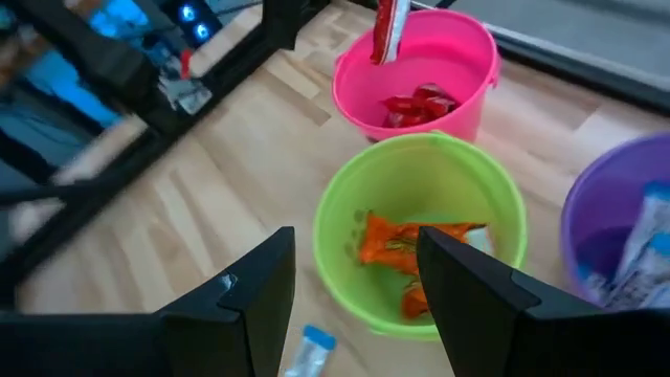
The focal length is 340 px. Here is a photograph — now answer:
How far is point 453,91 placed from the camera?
0.373 m

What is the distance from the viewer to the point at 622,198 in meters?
0.250

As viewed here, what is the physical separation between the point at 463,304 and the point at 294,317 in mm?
307

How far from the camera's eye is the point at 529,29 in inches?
58.05

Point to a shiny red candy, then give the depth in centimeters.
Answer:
(391, 29), 27.5 centimeters

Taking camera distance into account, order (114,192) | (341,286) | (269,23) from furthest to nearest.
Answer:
(114,192) > (341,286) > (269,23)

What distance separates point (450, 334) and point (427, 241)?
0.025 metres

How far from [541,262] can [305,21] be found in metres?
0.521

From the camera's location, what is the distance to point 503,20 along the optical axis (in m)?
1.557

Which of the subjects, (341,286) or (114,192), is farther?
(114,192)

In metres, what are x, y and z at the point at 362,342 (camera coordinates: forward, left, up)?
(0.322, -0.028, -0.148)

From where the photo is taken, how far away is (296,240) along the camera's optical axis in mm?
401

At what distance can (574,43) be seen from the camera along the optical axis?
135.9cm

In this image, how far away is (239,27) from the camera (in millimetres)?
666

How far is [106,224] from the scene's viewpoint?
542mm

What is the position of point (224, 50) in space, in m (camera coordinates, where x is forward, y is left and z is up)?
(0.646, 0.206, 0.258)

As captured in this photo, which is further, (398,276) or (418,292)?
(398,276)

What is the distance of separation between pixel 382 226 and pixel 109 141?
0.594 meters
